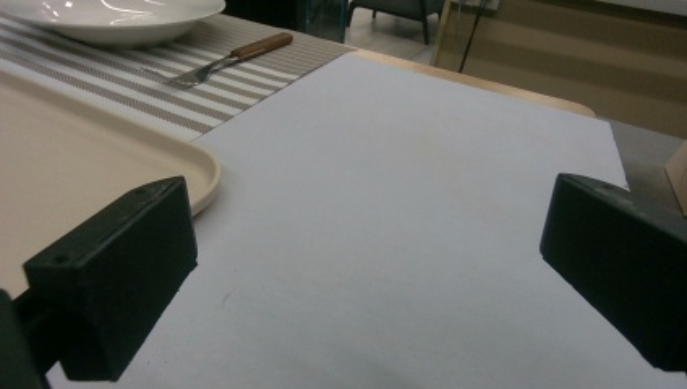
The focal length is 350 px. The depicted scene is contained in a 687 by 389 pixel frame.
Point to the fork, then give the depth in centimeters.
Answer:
(235, 55), 36.3 centimeters

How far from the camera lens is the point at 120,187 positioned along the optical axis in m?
0.19

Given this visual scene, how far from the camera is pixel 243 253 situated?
169 mm

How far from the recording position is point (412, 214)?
8.01 inches

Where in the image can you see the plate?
(104,17)

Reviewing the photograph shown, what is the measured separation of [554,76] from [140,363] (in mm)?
1580

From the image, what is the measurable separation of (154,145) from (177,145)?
18 mm

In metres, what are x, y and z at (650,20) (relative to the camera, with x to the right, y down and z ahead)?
(1.005, -0.568, 1.146)

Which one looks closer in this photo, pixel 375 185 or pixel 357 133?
pixel 375 185

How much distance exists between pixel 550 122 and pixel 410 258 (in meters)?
0.24

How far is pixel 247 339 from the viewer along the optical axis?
0.14 metres

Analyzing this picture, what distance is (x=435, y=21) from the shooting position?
3.35 m

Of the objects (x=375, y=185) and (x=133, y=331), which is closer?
(x=133, y=331)

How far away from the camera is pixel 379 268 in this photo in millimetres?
170

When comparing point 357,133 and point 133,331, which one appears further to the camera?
point 357,133

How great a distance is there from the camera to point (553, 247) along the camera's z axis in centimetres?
8.7

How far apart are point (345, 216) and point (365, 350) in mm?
78

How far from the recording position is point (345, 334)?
0.14 m

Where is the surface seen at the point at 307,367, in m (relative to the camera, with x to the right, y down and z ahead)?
(-0.013, 0.064, 0.129)
